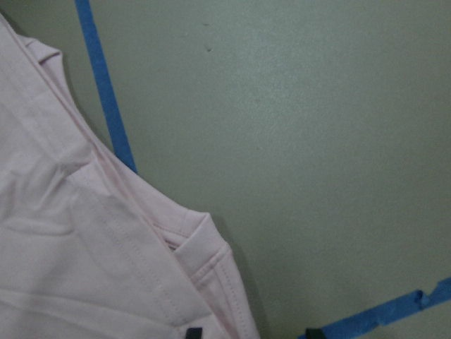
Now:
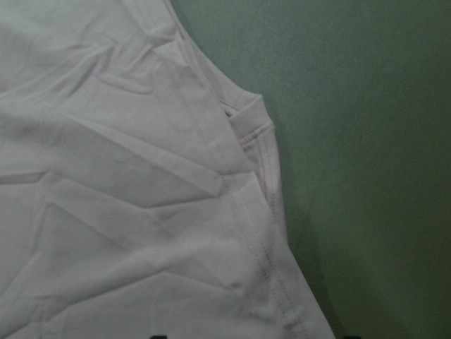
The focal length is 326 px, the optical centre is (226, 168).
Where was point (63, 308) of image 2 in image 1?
out of view
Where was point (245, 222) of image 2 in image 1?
out of view
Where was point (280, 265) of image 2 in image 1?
out of view
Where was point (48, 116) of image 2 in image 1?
out of view
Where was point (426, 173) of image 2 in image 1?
out of view
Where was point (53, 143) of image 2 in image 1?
out of view
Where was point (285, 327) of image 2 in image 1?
out of view
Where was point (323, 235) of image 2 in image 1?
out of view
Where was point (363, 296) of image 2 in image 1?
out of view
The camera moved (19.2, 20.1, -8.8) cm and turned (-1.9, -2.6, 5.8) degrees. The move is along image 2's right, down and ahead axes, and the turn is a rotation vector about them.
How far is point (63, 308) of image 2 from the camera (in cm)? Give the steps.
In image 1: out of view, so can't triangulate
Depth by eye ≈ 19.7 cm
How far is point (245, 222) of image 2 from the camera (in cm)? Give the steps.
In image 1: out of view, so can't triangulate
Depth by eye ≈ 19.7 cm
